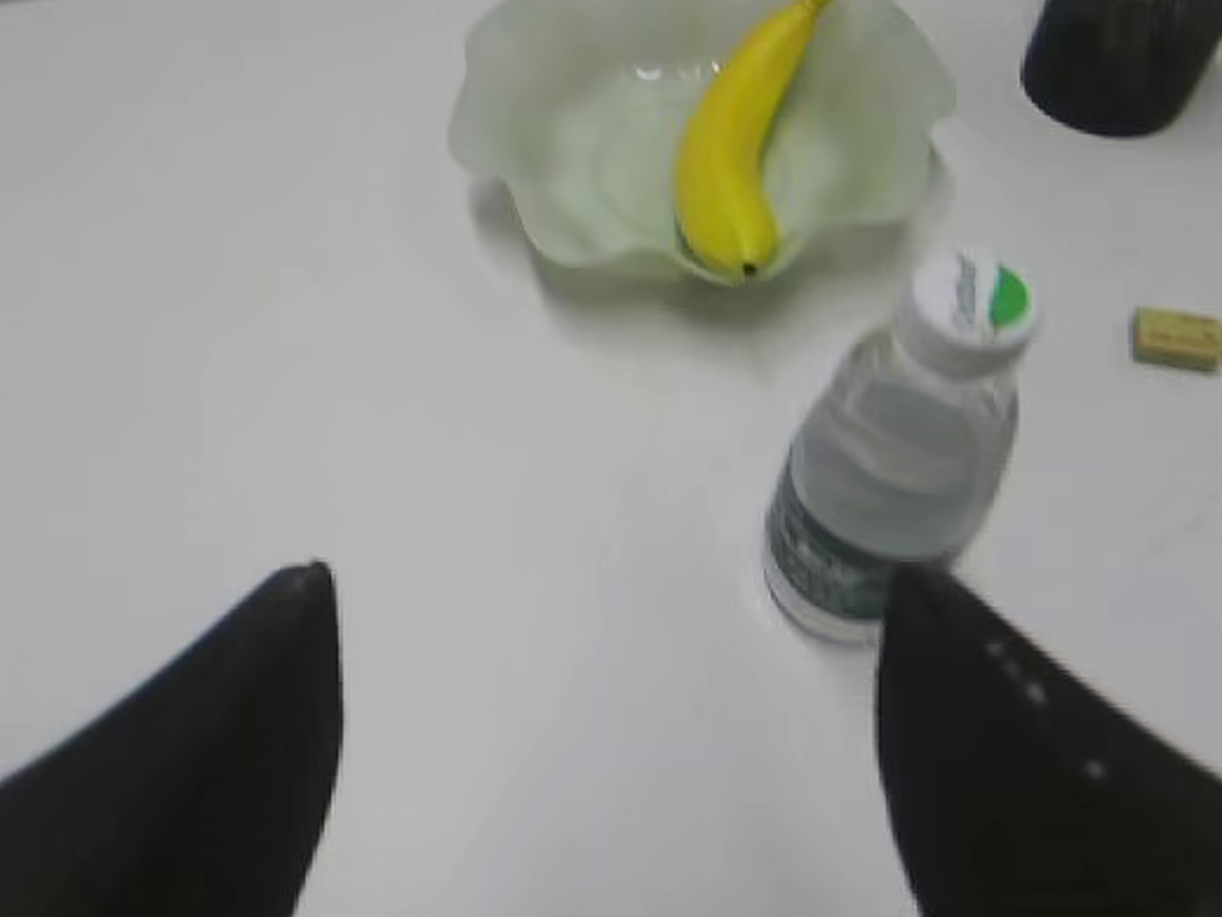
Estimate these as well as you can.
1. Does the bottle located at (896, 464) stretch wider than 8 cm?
No
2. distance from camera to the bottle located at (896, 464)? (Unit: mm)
The depth is 308 mm.
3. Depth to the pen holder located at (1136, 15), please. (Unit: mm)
I'd estimate 497 mm.
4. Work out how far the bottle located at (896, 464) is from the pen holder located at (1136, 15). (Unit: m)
It comes to 0.298 m.
